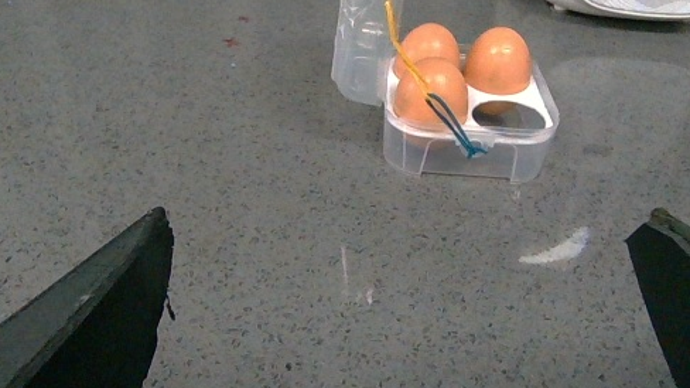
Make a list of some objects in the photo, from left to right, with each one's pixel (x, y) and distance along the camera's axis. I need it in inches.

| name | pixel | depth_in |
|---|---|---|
| brown egg | [430, 40] | 13.7 |
| brown egg | [444, 78] | 12.3 |
| brown egg | [499, 63] | 13.4 |
| clear plastic egg container | [516, 142] | 12.2 |

